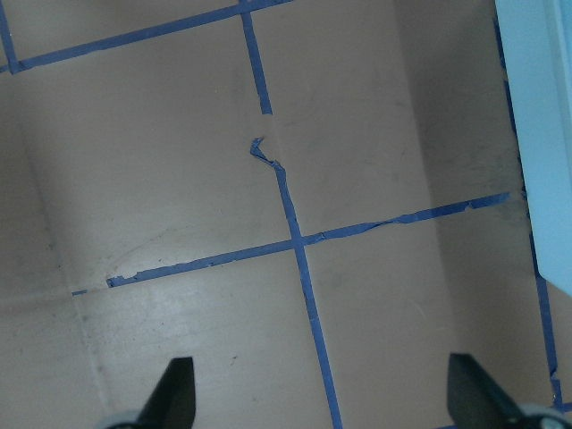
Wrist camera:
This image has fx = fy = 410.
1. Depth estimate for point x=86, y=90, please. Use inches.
16.5 inches
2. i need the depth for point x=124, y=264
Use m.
0.442 metres
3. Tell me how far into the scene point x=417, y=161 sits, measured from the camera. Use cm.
41.7 centimetres
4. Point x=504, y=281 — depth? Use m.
0.430 metres
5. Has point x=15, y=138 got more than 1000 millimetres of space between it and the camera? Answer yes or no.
No
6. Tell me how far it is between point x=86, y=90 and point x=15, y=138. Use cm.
9.2 centimetres
